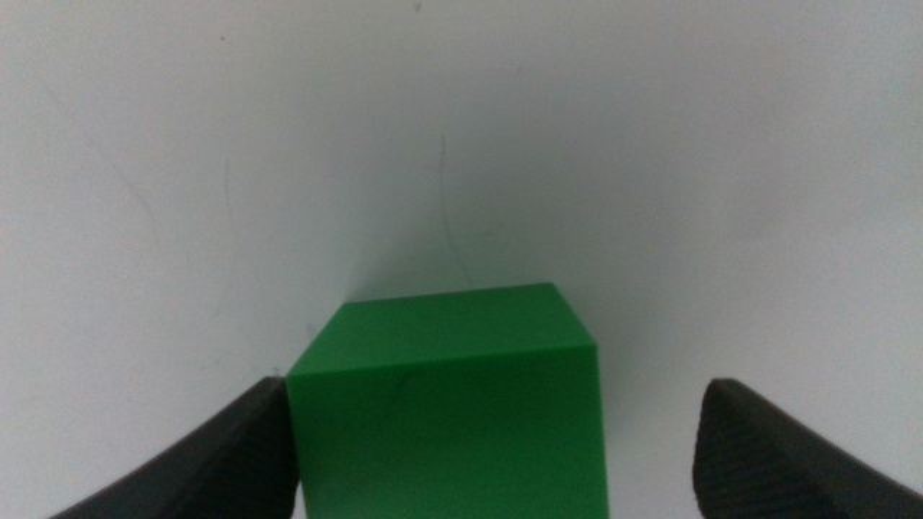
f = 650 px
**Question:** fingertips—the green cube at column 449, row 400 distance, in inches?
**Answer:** Close to 0.9 in.

